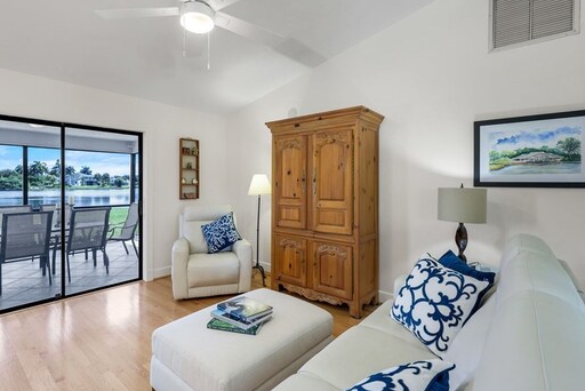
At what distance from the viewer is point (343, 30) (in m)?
3.09

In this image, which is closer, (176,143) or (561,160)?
(561,160)

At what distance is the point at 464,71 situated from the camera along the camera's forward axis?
9.37 ft

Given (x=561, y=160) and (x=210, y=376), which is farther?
(x=561, y=160)

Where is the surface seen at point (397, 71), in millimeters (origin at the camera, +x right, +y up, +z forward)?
(1111, 1340, 3215)

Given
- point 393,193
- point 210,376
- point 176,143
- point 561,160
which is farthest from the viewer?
point 176,143

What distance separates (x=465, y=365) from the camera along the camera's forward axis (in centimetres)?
115

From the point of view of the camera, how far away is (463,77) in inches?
113

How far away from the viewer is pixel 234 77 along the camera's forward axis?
3632 millimetres

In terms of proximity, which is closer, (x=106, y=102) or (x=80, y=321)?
(x=80, y=321)

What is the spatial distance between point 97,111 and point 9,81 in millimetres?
797

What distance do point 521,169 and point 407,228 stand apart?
1.09 m

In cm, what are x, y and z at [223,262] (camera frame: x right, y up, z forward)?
(-80, -75, 337)

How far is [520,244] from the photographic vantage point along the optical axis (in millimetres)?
1504

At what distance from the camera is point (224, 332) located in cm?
173

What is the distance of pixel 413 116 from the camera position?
3144mm

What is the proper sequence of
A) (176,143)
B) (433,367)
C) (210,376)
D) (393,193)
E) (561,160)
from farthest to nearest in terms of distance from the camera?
(176,143) > (393,193) > (561,160) > (210,376) > (433,367)

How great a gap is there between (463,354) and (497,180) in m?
2.01

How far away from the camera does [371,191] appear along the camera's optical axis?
10.6 ft

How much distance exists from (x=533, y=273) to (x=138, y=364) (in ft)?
7.91

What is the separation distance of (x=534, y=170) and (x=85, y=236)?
467cm

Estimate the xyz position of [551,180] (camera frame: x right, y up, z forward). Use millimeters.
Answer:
(2078, 133, 2542)

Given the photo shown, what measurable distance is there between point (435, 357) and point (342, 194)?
1.67m
